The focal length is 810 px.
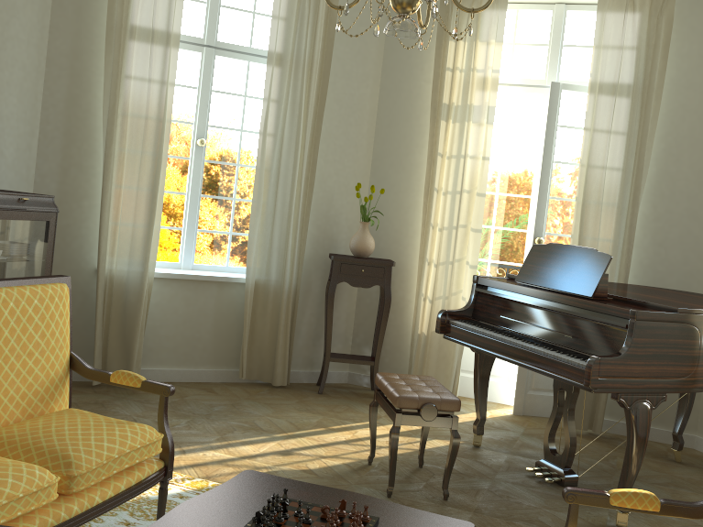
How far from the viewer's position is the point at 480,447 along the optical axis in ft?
18.2

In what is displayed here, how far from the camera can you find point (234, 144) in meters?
6.78

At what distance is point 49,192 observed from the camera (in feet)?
19.4

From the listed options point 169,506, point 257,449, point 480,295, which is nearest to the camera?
point 169,506

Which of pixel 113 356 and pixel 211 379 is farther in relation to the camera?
pixel 211 379

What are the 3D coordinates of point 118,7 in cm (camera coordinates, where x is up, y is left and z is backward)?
(184, 168, -577)

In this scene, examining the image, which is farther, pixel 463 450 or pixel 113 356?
pixel 113 356

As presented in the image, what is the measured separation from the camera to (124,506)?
387 cm

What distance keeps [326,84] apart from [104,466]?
424 cm

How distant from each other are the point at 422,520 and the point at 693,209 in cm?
426

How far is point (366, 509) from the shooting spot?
2.69 metres

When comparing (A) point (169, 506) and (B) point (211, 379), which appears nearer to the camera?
(A) point (169, 506)

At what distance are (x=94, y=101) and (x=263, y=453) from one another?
2.91 meters

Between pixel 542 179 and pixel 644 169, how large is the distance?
789 millimetres

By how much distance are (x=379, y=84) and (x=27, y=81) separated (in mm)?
2834

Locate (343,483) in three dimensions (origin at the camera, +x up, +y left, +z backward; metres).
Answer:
(-1.21, 0.05, -4.55)

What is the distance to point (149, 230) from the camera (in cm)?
598

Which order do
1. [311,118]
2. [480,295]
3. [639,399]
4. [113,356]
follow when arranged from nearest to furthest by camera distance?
[639,399] → [480,295] → [113,356] → [311,118]

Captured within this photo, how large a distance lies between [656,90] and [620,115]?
12.2 inches

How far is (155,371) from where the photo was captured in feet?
20.9

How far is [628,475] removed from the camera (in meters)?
4.29

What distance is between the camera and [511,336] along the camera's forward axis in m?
4.91

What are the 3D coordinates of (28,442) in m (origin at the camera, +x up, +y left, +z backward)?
(-0.64, 1.15, -2.93)
